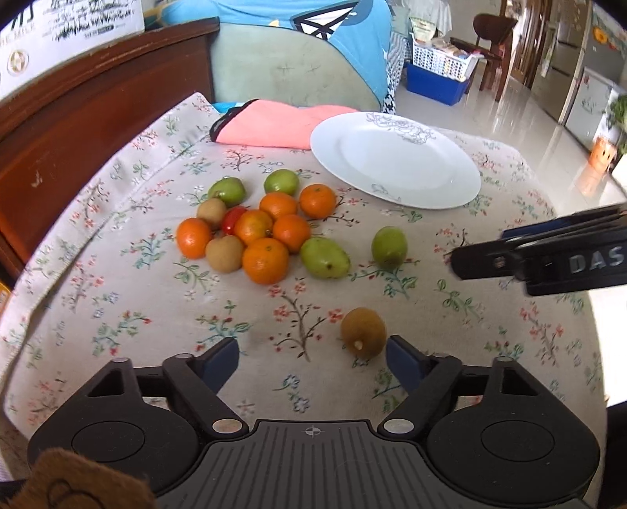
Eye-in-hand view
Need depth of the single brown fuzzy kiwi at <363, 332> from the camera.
165mm
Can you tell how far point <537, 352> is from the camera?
178mm
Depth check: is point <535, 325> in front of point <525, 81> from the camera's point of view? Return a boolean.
true
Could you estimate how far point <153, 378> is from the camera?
84mm
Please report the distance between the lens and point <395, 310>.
199mm
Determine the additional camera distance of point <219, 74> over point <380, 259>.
237mm
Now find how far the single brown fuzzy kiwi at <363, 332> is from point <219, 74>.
540mm
